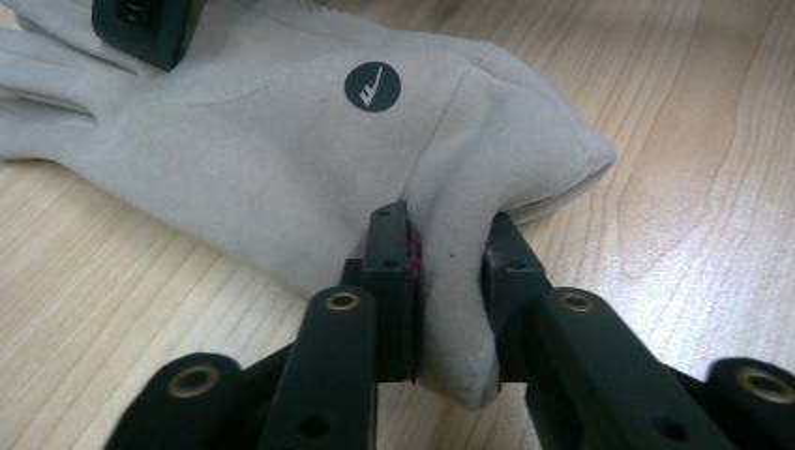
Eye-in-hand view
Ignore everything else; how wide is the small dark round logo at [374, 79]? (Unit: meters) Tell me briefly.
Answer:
I'd estimate 0.018 metres.
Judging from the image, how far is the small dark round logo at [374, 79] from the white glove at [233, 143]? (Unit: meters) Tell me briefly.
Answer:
About 0.050 metres.
